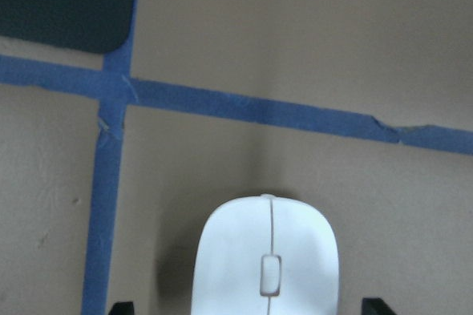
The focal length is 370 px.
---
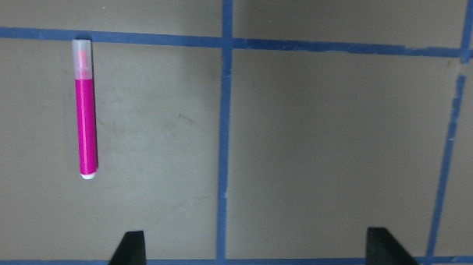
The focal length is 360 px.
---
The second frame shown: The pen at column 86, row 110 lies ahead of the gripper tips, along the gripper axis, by 7.0 inches.
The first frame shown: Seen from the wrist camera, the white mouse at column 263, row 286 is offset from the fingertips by 0.2 inches to the right.
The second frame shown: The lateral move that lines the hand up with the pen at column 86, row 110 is 5.6 inches to the left.
